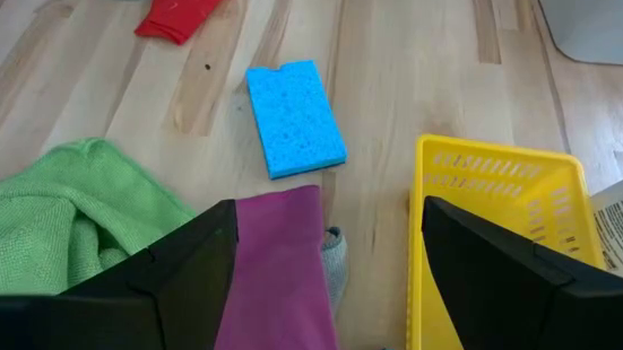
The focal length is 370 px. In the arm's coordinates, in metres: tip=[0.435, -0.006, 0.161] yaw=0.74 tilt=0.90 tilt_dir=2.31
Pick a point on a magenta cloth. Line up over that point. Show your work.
Magenta cloth: at (276, 272)
Going straight down, the gripper lands at: (323, 284)
Error right in the picture ≈ -0.025 m
Error up in the picture ≈ 0.008 m
Picture right, in the arm's axes = (cos(yaw), sin(yaw)) = (cos(0.74), sin(0.74)) = (0.738, 0.674)
Picture up, in the arm's axes = (-sin(yaw), cos(yaw)) = (-0.674, 0.738)
Move = error right * picture right + error up * picture up = -0.025 * (0.738, 0.674) + 0.008 * (-0.674, 0.738) = (-0.024, -0.011) m
New position = tip + move = (0.435, -0.006) + (-0.024, -0.011) = (0.411, -0.017) m
Length of the move = sqrt((-0.024)^2 + (-0.011)^2) = 0.026 m
Lined up before the move (within 0.02 m)? 0.026 >= 0.02, so no
